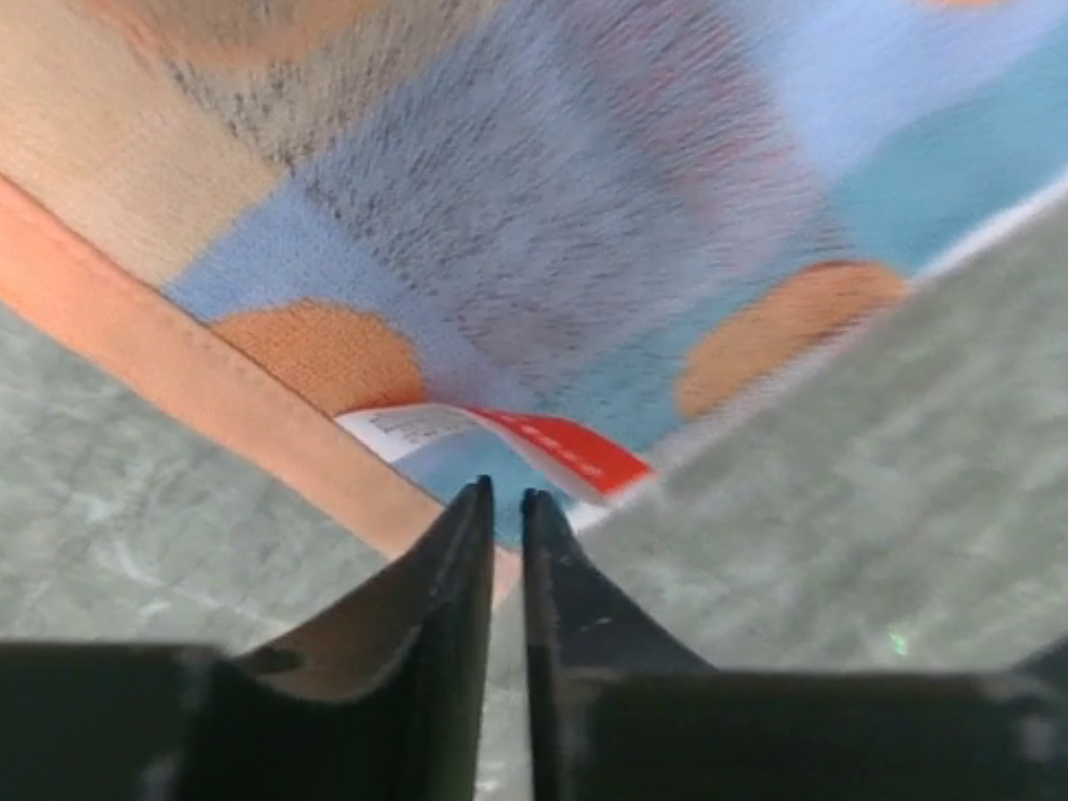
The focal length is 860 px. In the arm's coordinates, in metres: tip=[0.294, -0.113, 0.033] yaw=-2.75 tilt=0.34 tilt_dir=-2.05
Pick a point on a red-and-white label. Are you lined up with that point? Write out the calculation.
Red-and-white label: at (576, 456)
Spot straight below the gripper: (488, 446)
Error right in the image: about 0.017 m
Error up in the image: about -0.006 m
Image right, in the arm's axes = (cos(yaw), sin(yaw)) = (cos(-2.75), sin(-2.75)) = (-0.924, -0.382)
Image up, in the arm's axes = (-sin(yaw), cos(yaw)) = (0.382, -0.924)
Move = error right * image right + error up * image up = 0.017 * (-0.924, -0.382) + (-0.006) * (0.382, -0.924) = (-0.018, -0.001) m
New position = tip + move = (0.294, -0.113) + (-0.018, -0.001) = (0.276, -0.114) m
Distance to move = sqrt((-0.018)^2 + (-0.001)^2) = 0.018 m
Lined up (within 0.02 m)? 0.018 < 0.02, so yes
